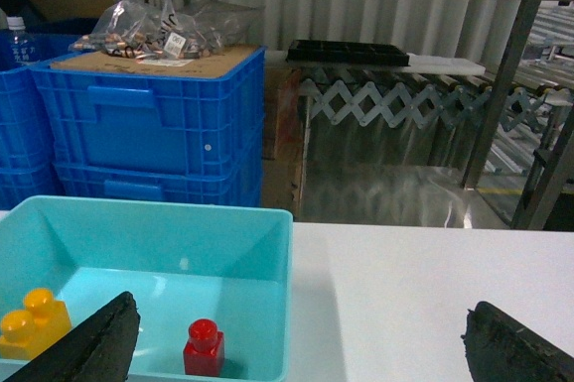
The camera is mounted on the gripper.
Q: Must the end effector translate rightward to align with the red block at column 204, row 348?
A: no
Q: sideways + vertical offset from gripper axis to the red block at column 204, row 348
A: left: 62 mm, down: 198 mm
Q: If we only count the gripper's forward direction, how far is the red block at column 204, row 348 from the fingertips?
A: 170 mm
